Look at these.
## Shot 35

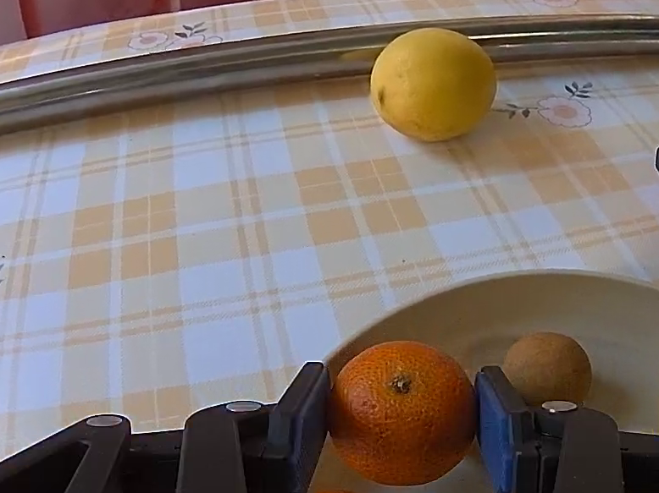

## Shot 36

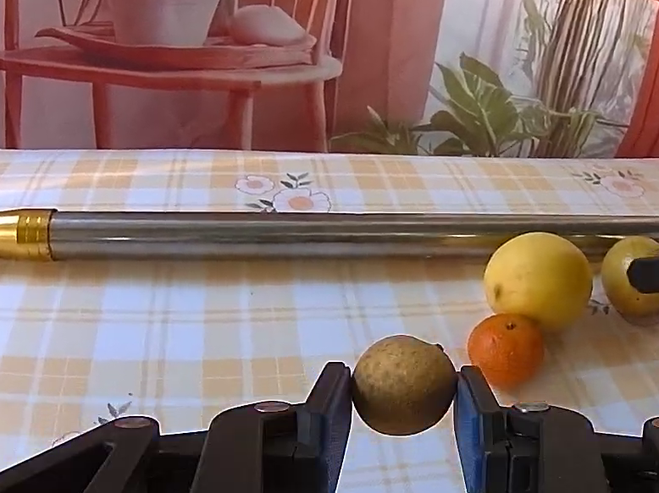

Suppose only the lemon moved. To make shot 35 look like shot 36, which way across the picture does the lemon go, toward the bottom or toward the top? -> toward the bottom
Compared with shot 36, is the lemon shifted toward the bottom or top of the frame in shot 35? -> top
